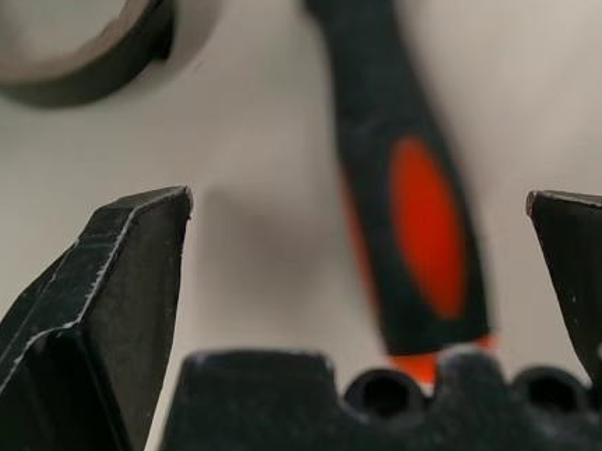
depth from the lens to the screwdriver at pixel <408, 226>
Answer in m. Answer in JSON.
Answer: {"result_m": 0.101}
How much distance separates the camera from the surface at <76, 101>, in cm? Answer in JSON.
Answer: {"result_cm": 11.5}
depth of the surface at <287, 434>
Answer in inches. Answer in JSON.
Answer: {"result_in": 2.0}
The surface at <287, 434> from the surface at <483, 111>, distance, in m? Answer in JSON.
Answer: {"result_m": 0.090}
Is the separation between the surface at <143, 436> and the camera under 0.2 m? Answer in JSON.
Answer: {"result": true}
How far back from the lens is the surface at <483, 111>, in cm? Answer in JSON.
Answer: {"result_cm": 11.8}
